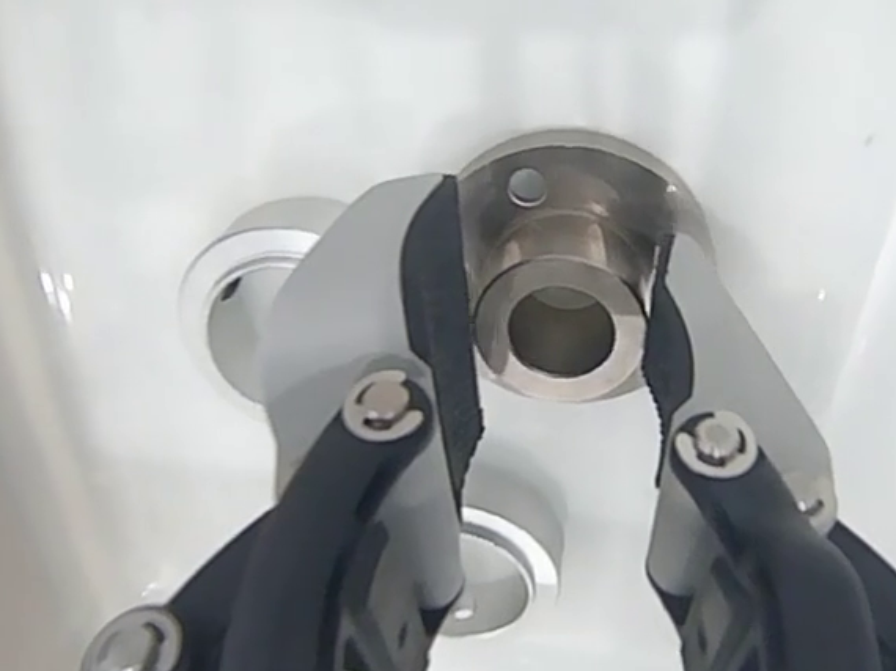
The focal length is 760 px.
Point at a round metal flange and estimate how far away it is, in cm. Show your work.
Position in the image: (568, 216)
Edges: (573, 131), (604, 397)
Span in the image = √((604 - 573)² + (397 - 131)²) = 268 px
True span ≈ 4.7 cm
Distance from the camera = focal length × true span / span in the image = 760 × 4.7 / 268 = 13.3 cm
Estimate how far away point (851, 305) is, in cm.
15.0
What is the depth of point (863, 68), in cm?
12.9
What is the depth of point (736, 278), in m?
0.149
